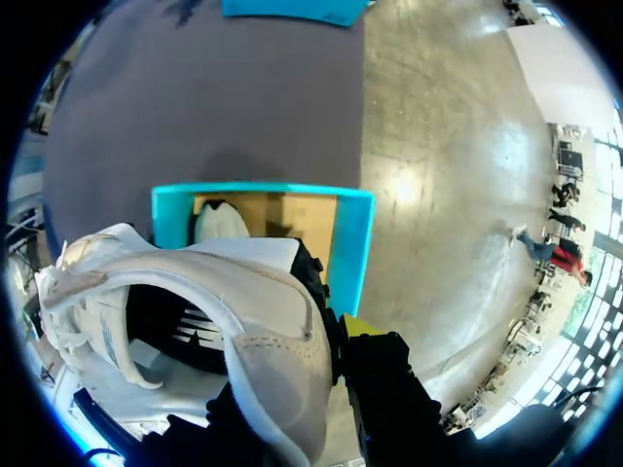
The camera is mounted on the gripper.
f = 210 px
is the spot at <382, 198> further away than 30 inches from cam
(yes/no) yes
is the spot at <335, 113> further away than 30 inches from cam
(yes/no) no
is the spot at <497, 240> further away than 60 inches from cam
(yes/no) yes
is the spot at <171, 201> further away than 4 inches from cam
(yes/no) yes
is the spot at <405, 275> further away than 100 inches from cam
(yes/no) no
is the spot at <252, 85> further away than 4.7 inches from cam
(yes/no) yes
